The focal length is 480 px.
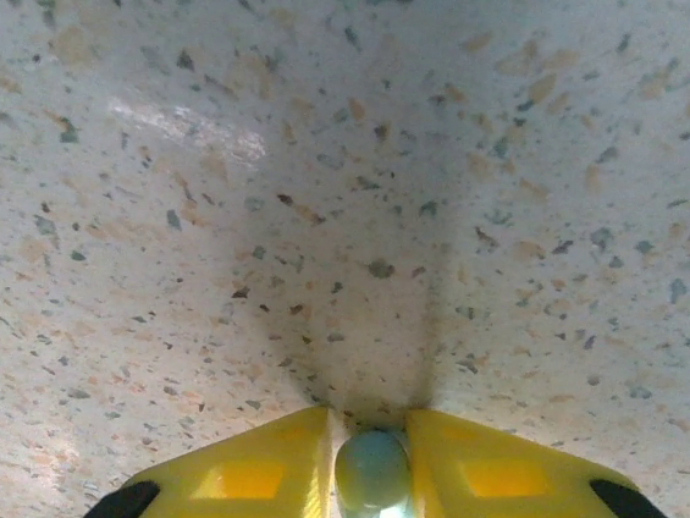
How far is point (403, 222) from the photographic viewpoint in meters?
0.065

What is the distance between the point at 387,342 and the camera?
7.9 cm

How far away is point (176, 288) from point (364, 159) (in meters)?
0.038

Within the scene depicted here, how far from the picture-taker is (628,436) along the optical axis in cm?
8.5

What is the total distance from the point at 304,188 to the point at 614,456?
78 mm

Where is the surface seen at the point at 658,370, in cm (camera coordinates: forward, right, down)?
(7.5, 5.1, 1.8)

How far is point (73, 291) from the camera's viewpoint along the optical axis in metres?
0.081

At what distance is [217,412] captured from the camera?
96 millimetres

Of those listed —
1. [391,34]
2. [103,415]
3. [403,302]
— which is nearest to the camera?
[391,34]

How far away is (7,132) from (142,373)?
4.7 cm

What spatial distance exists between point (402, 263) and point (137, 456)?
82 mm

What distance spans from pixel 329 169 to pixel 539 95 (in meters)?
0.026

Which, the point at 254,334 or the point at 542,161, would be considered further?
the point at 254,334

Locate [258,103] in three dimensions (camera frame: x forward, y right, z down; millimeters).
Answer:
(58, -10, -19)

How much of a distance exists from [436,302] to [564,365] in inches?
0.99

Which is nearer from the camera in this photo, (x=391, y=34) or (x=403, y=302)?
(x=391, y=34)

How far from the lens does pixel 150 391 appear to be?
0.311ft

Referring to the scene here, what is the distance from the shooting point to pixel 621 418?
0.083 metres

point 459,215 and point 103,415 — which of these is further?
point 103,415

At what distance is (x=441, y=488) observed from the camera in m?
0.062

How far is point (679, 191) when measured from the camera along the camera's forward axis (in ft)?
0.187

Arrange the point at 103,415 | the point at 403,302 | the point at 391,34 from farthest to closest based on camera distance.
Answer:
1. the point at 103,415
2. the point at 403,302
3. the point at 391,34

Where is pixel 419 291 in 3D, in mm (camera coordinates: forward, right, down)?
(72, 11, 5)
